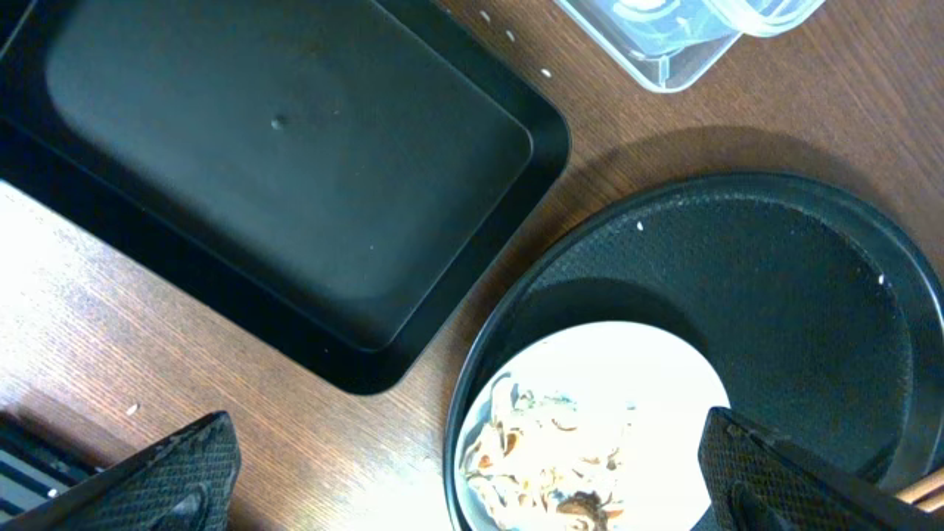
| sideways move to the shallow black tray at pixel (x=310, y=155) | left by 9.2 cm |
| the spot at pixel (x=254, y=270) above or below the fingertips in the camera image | above |
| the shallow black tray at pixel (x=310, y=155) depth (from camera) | 27.0 cm |
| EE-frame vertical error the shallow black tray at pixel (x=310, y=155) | up by 1.0 cm |
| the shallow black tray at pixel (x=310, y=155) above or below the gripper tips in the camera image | above |
